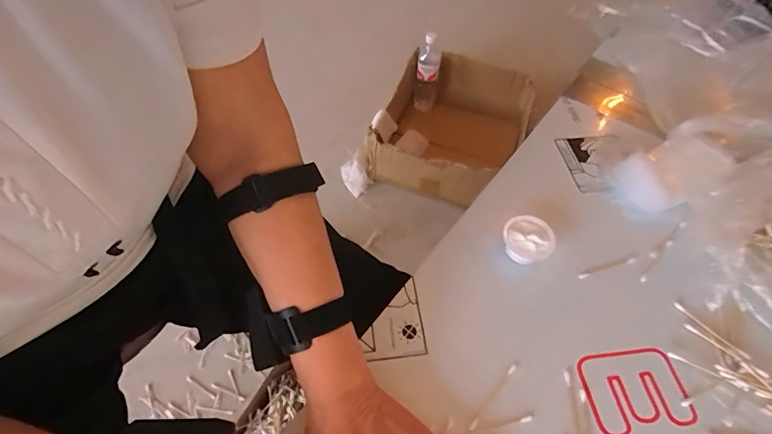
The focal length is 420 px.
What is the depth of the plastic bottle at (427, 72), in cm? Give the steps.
Opposite edges: (433, 32), (421, 111)
Actual size: about 23.0 cm
Size in pixels = sqrt((433 - 421)^2 + (111 - 32)^2) = 80 px
Distance from the camera = focal length * actual size / size in pixels = 420 * 23.0 / 80 = 120.8 cm
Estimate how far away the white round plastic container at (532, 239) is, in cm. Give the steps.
Opposite edges: (503, 239), (555, 239)
Actual size: about 5.8 cm
Size in pixels = 555 - 503 = 52 px
Distance from the camera = focal length * actual size / size in pixels = 420 * 5.8 / 52 = 46.8 cm
